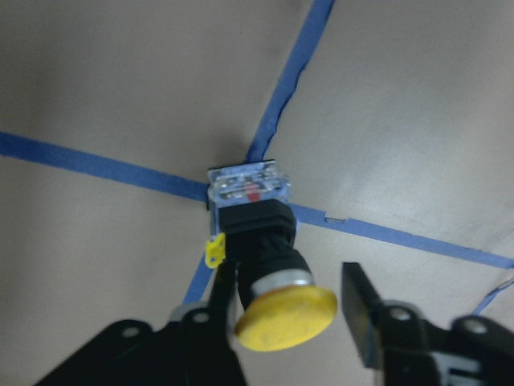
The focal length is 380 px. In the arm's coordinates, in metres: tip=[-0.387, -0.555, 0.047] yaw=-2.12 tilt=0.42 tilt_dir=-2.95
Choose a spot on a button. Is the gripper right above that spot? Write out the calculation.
Button: at (257, 242)
Going straight down, the gripper lands at: (290, 282)
Gap right in the picture ≈ -0.012 m
Gap up in the picture ≈ 0.022 m
Picture right, in the arm's axes = (cos(yaw), sin(yaw)) = (cos(-2.12), sin(-2.12)) = (-0.522, -0.853)
Picture up, in the arm's axes = (-sin(yaw), cos(yaw)) = (0.853, -0.522)
Move = gap right × picture right + gap up × picture up = -0.012 × (-0.522, -0.853) + 0.022 × (0.853, -0.522) = (0.025, -0.001) m
New position = tip + move = (-0.387, -0.555) + (0.025, -0.001) = (-0.362, -0.556) m
Distance to move = √(0.025² + (-0.001)²) = 0.025 m
Lined up (within 0.02 m)? 0.025 ≥ 0.02, so no
